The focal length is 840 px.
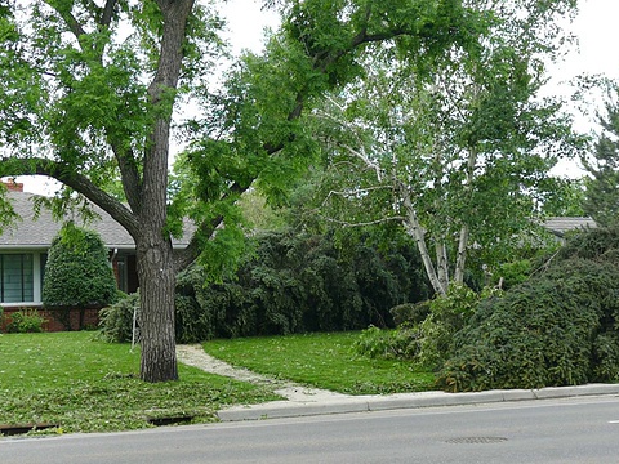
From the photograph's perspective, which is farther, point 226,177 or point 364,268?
point 364,268

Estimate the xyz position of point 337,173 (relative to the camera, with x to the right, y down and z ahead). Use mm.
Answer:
(746, -1580, 22532)

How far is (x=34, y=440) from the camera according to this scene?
10.7 meters

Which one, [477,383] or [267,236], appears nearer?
[477,383]

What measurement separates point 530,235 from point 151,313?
1011cm

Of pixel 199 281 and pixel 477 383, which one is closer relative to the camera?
pixel 477 383

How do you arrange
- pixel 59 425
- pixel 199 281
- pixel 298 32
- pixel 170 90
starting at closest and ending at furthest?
pixel 59 425
pixel 170 90
pixel 298 32
pixel 199 281

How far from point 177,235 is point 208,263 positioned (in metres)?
0.75

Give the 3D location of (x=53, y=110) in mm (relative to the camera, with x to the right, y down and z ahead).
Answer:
(-3946, -1878, 12892)

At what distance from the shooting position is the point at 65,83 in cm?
1317

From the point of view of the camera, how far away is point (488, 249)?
2060 cm

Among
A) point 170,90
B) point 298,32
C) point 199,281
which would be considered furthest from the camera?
point 199,281

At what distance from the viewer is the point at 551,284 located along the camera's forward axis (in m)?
15.8

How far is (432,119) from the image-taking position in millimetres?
20677

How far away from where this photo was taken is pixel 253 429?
36.5 feet

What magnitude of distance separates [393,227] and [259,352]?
553 centimetres

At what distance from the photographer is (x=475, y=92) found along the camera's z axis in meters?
21.0

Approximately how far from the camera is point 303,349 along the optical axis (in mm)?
20297

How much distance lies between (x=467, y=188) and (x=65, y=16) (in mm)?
9968

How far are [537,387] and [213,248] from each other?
19.7ft

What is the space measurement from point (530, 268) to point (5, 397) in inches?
488

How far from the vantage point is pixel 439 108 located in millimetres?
20677

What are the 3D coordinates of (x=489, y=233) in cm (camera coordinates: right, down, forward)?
(414, 4, 1924)
